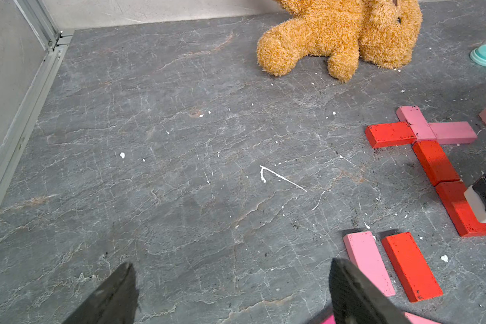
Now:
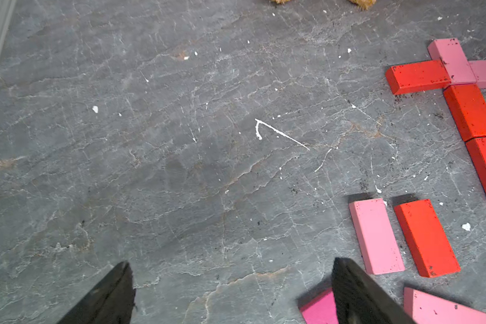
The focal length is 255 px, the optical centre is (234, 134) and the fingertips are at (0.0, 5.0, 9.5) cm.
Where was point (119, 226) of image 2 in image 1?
[140, 258]
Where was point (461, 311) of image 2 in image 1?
out of view
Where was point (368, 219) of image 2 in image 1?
[361, 249]
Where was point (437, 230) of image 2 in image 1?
[419, 259]
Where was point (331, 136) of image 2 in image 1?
[324, 180]
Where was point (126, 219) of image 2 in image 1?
[146, 251]
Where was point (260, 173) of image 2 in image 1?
[266, 210]
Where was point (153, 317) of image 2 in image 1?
out of view
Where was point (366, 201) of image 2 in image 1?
[358, 234]
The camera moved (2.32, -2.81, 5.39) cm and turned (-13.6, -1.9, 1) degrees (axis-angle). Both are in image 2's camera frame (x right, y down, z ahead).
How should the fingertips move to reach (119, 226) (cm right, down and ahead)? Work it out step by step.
In image 1: (140, 258)
Lens distortion: small
With the camera's turn undone = (140, 258) rotated by (13.6, 1.9, -1) degrees = (158, 190)
Parallax in x = 158 - 119 = 39 px
Pixels from centre = 158 - 234 = -76 px
Depth = (focal length × move right - pixels from centre × move ahead) / parallax = (255 × 2.32 - (-76) × 5.39) / 39 = (591.6 - (-409.64)) / 39 = 1001.24 / 39 = 25.7 cm
Right of the camera ≈ -11.5 cm
Down from the camera ≈ 8.7 cm
From the fingertips = (right, down, depth) - fingertips = (-11.5, 8.7, 25.7) - (0.0, 5.0, 9.5) = (-11.5, 3.7, 16.2) cm
Would closing now pinch that exact spot? no
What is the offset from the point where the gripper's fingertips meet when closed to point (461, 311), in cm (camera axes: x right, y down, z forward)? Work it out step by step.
In image 1: out of view, so can't triangulate
Depth by eye ≈ 21.0 cm
Right of the camera ≈ 18.7 cm
Down from the camera ≈ 13.7 cm
From the fingertips = (right, down, depth) - fingertips = (18.7, 13.7, 21.0) - (0.0, 5.0, 9.5) = (18.7, 8.7, 11.5) cm
Would closing now pinch that exact spot? no
